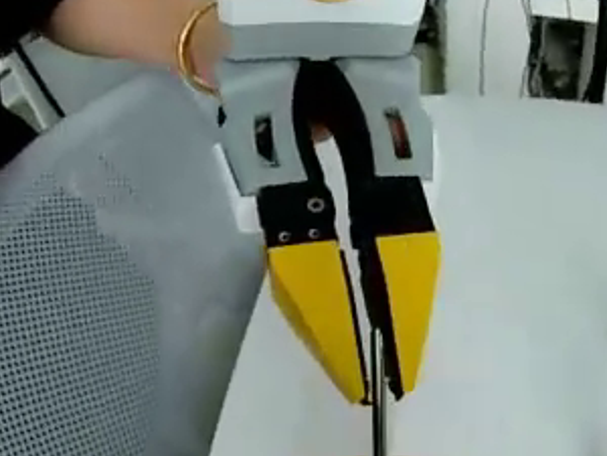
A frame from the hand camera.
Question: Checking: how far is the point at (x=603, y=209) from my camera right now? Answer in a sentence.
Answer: The image puts the point at (x=603, y=209) at a depth of 31 cm.

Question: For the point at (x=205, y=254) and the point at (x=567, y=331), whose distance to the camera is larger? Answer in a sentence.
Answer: Between the point at (x=205, y=254) and the point at (x=567, y=331), the greater distance from the camera belongs to the point at (x=205, y=254).

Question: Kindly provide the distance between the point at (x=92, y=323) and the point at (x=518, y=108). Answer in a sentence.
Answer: As the crow flies, the point at (x=92, y=323) to the point at (x=518, y=108) is 51 cm.

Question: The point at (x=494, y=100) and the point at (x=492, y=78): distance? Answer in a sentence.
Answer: The distance separating the point at (x=494, y=100) and the point at (x=492, y=78) is roughly 162 cm.

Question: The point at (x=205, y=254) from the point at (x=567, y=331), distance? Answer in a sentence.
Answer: The estimated distance from the point at (x=567, y=331) to the point at (x=205, y=254) is 27 cm.

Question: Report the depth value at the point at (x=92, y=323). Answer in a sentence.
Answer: The point at (x=92, y=323) sits 24 cm from the camera.

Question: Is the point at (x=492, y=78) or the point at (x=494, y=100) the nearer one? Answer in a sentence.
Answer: Looking at the point at (x=492, y=78) and the point at (x=494, y=100), the camera sits closer to the point at (x=494, y=100).

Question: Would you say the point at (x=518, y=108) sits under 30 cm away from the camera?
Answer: nope

